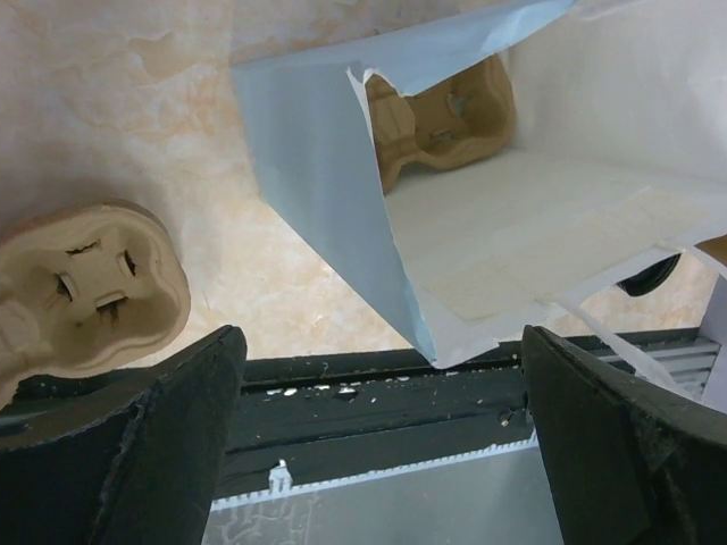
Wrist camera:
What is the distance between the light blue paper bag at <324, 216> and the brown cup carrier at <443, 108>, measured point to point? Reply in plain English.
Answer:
As the crow flies, the light blue paper bag at <324, 216> to the brown cup carrier at <443, 108> is 23.4 cm.
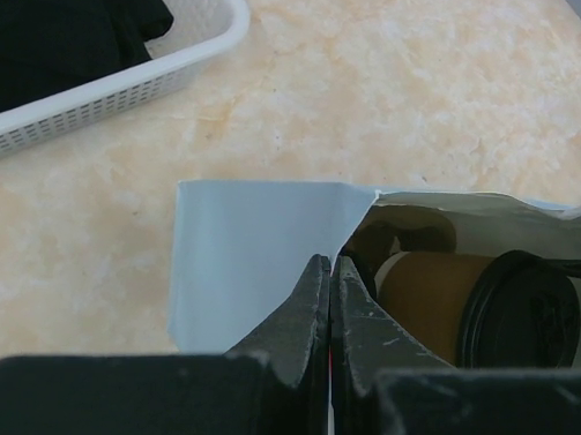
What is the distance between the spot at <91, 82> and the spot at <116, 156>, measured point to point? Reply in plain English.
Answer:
As the crow flies, the spot at <91, 82> to the spot at <116, 156> is 10.6 cm.
